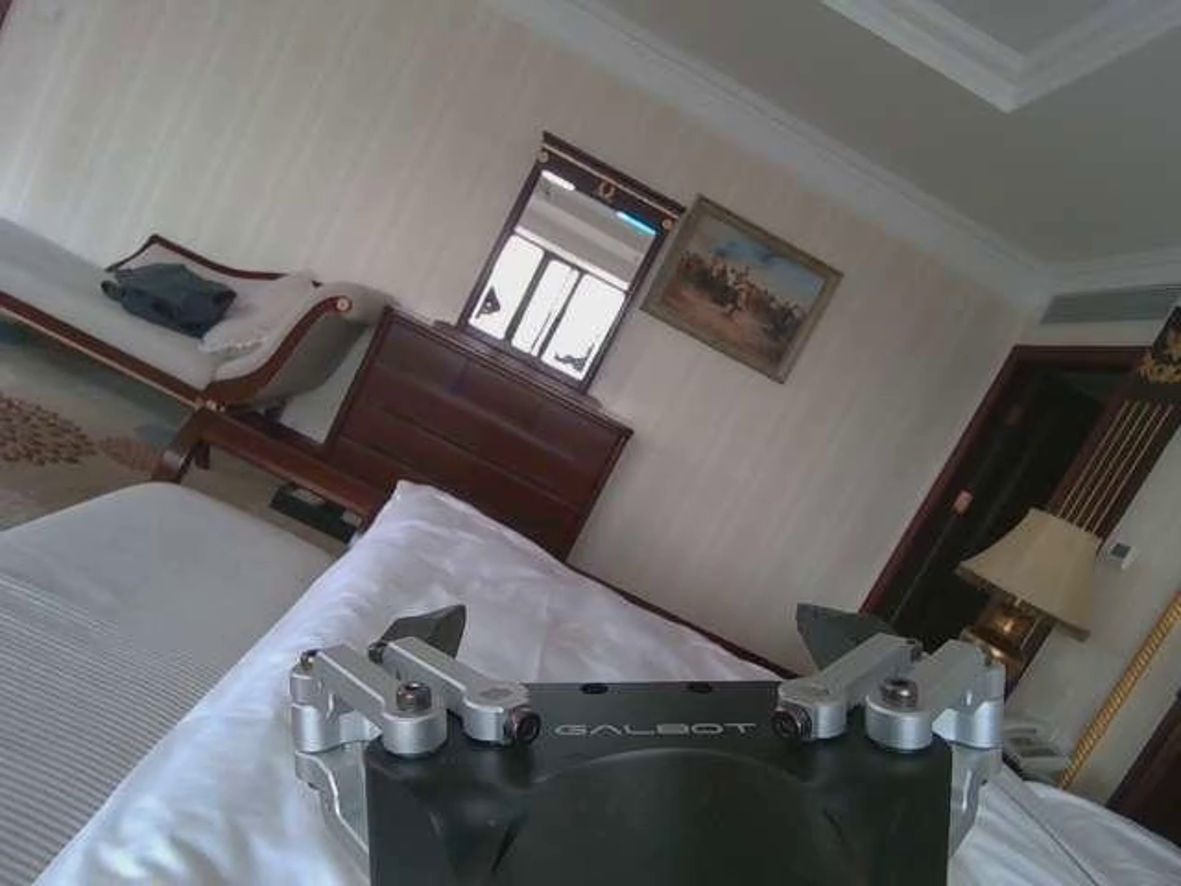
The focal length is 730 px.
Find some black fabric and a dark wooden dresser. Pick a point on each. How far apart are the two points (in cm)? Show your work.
Black fabric: at (170, 296), depth ≈ 285.5 cm
Dark wooden dresser: at (445, 414), depth ≈ 307.3 cm
Gap in the image plane ≈ 114.4 cm
Depth gap = 307.3 - 285.5 = 21.8 cm
Straight-line distance = √(gap in the image plane² + depth gap²) = √(114.4² + 21.8²) = 116.5 cm
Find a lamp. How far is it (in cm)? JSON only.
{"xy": [1036, 571], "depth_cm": 234.3}
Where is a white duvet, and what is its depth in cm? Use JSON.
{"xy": [214, 811], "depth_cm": 57.9}
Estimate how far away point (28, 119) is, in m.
3.27
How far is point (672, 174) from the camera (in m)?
3.44
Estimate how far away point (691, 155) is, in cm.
343.0
